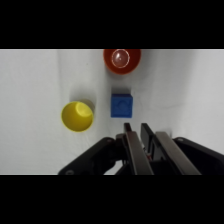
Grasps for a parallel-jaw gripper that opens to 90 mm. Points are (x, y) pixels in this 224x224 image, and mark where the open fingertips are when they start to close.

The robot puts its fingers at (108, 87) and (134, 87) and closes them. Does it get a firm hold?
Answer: No

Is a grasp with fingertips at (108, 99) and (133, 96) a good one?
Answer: Yes

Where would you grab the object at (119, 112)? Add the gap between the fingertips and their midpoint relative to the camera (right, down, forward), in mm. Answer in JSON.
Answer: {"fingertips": [[107, 105], [134, 105]], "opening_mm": 79, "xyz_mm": [25, -24, 351]}

